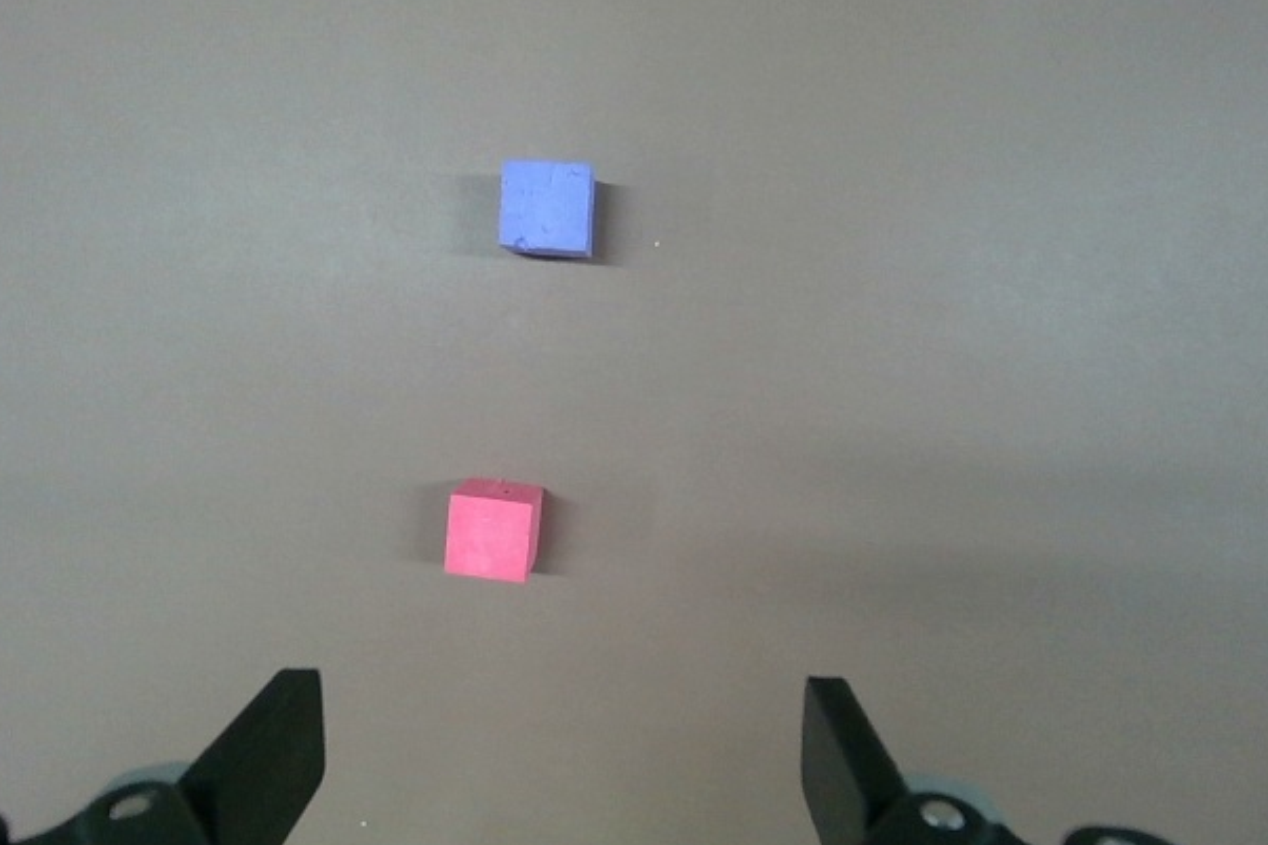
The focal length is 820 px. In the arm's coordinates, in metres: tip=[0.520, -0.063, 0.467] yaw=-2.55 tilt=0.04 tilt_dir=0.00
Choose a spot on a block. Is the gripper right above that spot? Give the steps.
Block: at (493, 515)
Where the gripper would land: (621, 451)
Offset right in the picture ≈ -0.091 m
Offset up in the picture ≈ -0.037 m
Picture right, in the arm's axes = (cos(yaw), sin(yaw)) = (cos(-2.55), sin(-2.55)) = (-0.830, -0.558)
Picture up, in the arm's axes = (-sin(yaw), cos(yaw)) = (0.558, -0.830)
Move = offset right * picture right + offset up * picture up = -0.091 * (-0.830, -0.558) + (-0.037) * (0.558, -0.830) = (0.055, 0.081) m
Goal = tip + move = (0.520, -0.063) + (0.055, 0.081) = (0.575, 0.018) m
Length of the move = sqrt(0.055^2 + 0.081^2) = 0.098 m
Lined up (within 0.02 m)? 0.098 >= 0.02, so no
